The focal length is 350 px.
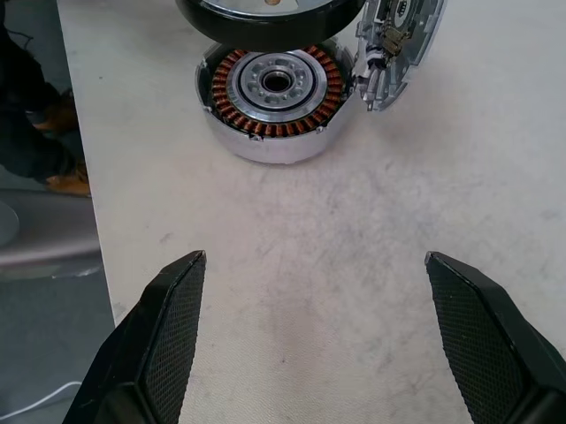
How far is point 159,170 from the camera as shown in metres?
0.210

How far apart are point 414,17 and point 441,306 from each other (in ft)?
0.353

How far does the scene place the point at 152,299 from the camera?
0.252 ft

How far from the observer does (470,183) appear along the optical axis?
202mm

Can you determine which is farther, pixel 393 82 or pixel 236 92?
pixel 236 92

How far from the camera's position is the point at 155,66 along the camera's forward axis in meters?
0.249

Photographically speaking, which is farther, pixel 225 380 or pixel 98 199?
pixel 98 199

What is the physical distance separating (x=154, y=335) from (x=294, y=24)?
0.449ft

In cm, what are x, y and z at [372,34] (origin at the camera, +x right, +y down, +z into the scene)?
(4.9, -8.9, 17.7)

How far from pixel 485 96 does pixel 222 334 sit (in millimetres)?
222

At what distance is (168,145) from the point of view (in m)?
0.219

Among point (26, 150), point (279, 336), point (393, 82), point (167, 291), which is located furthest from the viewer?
point (26, 150)

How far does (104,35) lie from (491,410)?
1.033 feet

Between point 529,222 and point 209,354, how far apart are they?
0.184 metres

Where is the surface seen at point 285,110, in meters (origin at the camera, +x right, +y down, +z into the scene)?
(0.005, -0.056, 0.196)

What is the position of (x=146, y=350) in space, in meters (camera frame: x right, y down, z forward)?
(-0.024, 0.026, 0.065)

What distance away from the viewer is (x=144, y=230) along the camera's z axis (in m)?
0.193

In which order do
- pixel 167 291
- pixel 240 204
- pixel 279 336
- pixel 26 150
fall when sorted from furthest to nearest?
1. pixel 26 150
2. pixel 240 204
3. pixel 279 336
4. pixel 167 291

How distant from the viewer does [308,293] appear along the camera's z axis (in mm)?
176

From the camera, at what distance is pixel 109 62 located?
253 mm

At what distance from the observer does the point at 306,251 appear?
18.6 cm

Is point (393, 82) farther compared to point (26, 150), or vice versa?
point (26, 150)

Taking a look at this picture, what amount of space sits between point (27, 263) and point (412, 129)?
0.362m
